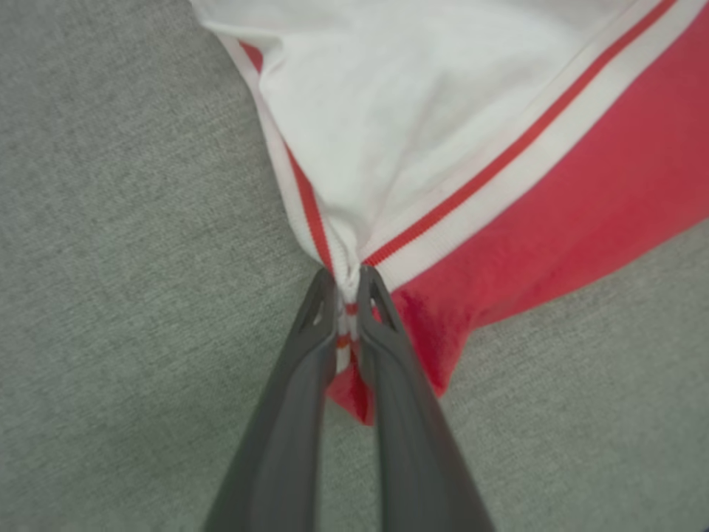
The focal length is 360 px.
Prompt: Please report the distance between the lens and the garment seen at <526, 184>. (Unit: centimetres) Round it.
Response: approx. 12 centimetres

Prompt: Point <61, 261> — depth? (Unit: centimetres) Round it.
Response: approx. 10 centimetres

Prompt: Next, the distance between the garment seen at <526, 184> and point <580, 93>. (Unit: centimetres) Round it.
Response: approx. 3 centimetres

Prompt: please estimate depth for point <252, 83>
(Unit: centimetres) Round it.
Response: approx. 10 centimetres

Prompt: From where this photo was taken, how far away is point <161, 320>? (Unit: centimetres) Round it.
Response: approx. 10 centimetres

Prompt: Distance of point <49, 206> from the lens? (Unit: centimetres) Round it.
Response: approx. 10 centimetres

